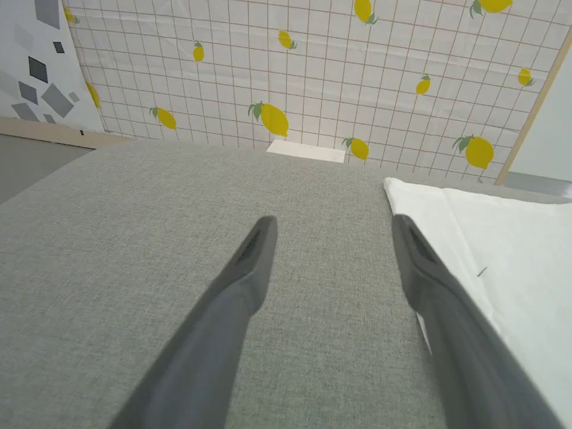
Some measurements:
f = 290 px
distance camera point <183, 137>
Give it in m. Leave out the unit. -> 0.921
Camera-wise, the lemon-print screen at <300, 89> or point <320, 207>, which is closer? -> point <320, 207>
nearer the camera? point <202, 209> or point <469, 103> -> point <202, 209>
